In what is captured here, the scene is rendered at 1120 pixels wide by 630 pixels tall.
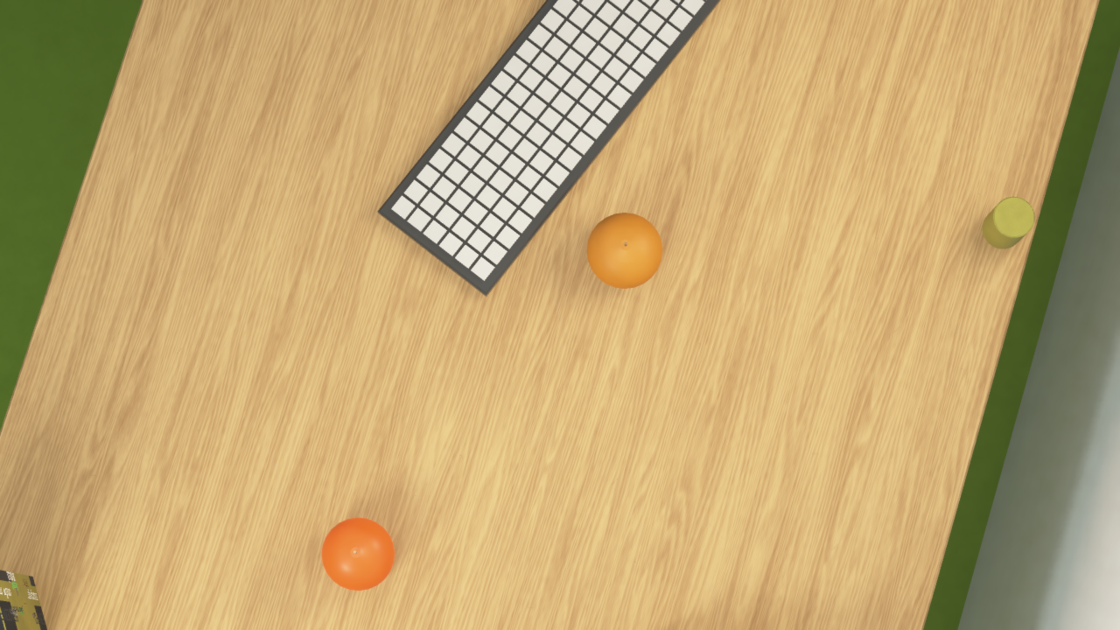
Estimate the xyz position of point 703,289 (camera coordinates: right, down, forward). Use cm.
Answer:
(13.6, -2.4, 252.3)

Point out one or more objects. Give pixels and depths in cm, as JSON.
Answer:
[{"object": "keyboard", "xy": [536, 129], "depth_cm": 252.6}]

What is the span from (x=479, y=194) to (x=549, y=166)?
0.234ft

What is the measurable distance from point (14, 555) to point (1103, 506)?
1.002 m

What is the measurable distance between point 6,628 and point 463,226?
565 mm

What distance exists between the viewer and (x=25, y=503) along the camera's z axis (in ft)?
8.186

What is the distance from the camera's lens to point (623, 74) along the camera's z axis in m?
2.536

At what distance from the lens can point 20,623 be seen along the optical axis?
236.0 cm

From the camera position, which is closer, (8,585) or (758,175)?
(8,585)

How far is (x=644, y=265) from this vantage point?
246.8cm

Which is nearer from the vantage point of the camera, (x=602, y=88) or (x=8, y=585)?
(x=8, y=585)

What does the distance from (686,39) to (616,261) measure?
236 mm

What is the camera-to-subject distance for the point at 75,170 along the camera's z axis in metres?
3.183

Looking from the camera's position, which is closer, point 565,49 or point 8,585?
point 8,585

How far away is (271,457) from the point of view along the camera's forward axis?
2501 mm

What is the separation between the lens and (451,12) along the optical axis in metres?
2.559

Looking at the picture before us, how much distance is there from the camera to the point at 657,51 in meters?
2.536

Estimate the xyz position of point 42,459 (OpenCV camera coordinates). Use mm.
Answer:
(-483, 135, 2501)
